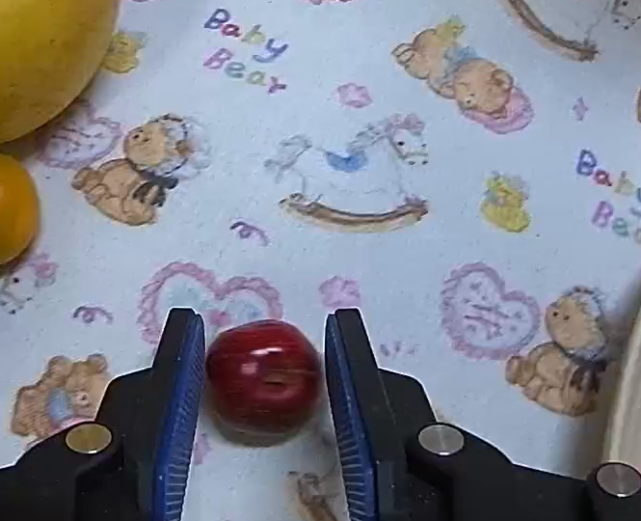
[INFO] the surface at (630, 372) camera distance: 0.123 meters
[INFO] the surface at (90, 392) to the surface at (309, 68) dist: 0.118 meters
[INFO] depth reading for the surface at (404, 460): 0.084 meters
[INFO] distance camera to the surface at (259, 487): 0.136 meters
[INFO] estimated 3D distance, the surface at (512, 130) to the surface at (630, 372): 0.089 meters
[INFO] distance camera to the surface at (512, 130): 0.179 meters
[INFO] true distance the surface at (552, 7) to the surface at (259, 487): 0.166 meters
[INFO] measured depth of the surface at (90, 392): 0.141 meters
